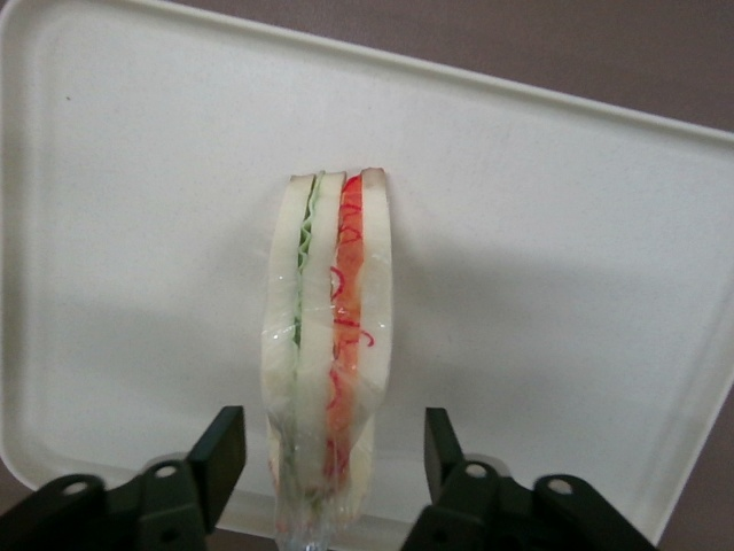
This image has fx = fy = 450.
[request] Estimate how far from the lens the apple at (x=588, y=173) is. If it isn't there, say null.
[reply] null
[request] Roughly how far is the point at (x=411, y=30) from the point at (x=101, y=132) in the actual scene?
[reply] About 154 mm.
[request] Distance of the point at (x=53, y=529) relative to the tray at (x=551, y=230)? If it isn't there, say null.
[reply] It's about 216 mm.
